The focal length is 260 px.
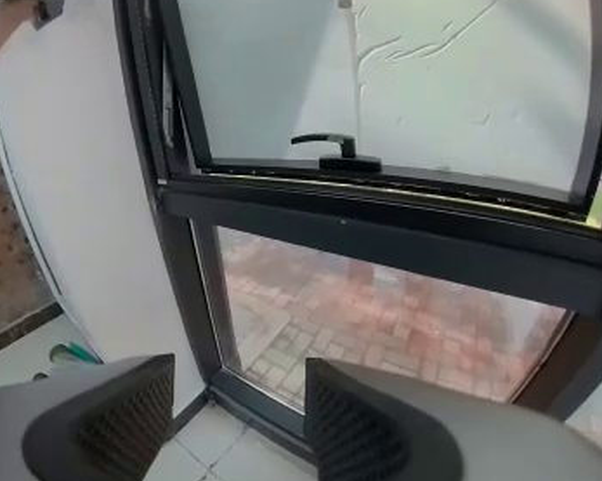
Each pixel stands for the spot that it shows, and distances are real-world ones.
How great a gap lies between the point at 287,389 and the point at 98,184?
46.17 inches

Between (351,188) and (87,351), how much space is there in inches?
55.69

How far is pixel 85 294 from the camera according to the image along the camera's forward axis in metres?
0.475

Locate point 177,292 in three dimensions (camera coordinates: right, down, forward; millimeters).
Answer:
(-344, 151, 681)

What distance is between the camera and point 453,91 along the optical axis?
1.154 ft

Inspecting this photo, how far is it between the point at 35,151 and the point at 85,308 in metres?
0.374

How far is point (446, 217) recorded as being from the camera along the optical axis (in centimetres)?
32.4

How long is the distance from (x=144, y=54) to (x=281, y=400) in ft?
3.549

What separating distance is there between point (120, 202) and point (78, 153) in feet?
0.471

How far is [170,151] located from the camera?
0.529m

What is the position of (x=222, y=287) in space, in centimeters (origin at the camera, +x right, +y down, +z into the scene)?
(-25.3, 15.7, 82.9)

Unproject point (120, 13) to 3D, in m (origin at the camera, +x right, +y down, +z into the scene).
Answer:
(-0.346, -0.480, 0.353)

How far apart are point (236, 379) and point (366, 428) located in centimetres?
101.3

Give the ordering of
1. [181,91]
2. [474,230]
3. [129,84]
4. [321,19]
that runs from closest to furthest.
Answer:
[474,230]
[321,19]
[129,84]
[181,91]

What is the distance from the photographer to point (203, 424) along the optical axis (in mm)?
855

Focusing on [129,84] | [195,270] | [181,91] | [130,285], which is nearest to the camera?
[129,84]

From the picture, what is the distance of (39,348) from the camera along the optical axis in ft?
3.265

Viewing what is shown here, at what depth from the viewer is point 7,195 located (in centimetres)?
86.6

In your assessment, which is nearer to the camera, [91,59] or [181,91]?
[91,59]

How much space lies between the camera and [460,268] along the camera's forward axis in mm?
340

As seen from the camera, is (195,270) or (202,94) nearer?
(202,94)

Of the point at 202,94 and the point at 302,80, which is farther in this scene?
the point at 202,94

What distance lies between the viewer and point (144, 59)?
16.04 inches
